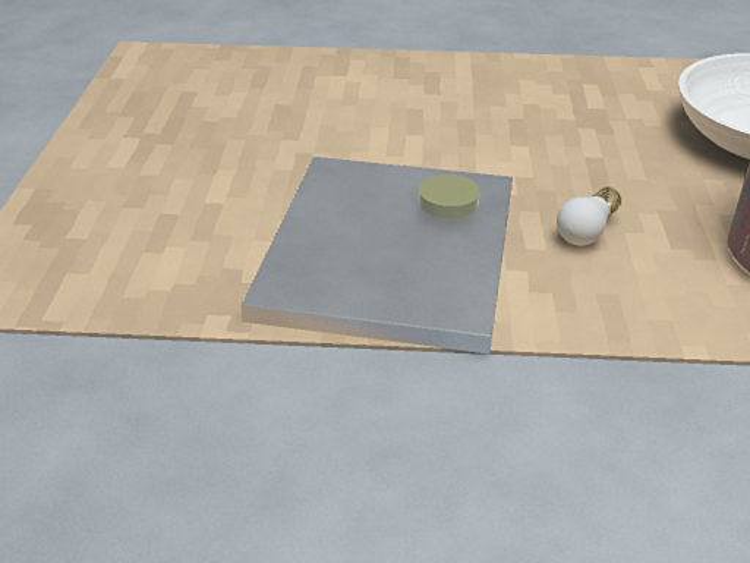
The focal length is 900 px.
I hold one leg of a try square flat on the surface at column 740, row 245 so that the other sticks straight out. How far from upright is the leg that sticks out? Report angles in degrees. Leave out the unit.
90

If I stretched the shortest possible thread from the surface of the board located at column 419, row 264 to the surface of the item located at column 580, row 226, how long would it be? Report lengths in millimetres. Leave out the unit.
21

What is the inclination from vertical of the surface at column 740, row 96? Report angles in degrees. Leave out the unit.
54

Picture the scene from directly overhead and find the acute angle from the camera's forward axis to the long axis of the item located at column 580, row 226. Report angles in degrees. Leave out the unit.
42

